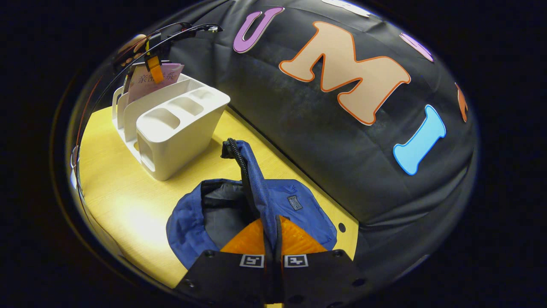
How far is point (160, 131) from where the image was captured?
0.618ft

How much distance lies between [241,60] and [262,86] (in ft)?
0.57

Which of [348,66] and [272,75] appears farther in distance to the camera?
[272,75]

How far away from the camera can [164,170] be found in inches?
8.35

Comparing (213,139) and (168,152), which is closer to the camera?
(168,152)

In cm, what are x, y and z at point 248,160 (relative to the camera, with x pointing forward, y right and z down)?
(13.1, -2.5, 0.2)

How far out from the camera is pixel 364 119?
0.34 m

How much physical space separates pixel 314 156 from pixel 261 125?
25.2 centimetres

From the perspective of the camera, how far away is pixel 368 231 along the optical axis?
486mm

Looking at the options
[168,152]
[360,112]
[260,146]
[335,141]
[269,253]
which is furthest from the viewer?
[260,146]

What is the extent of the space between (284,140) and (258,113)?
16.2 cm

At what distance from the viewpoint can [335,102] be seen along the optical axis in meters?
0.36

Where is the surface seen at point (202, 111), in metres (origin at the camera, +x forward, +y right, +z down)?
(0.249, -0.153, -0.115)

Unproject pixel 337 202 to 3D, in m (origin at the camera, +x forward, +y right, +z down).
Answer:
(0.564, 0.298, 0.233)

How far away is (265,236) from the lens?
0.308ft

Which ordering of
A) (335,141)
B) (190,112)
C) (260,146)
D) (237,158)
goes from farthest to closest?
(260,146) > (335,141) > (190,112) > (237,158)

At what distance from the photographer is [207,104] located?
0.28 meters

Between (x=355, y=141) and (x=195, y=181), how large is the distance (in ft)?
1.62

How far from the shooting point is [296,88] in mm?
389

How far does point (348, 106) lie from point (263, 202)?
0.40 metres

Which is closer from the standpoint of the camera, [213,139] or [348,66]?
[348,66]

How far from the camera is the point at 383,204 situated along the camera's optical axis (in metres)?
0.42

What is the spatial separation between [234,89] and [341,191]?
66.2 cm
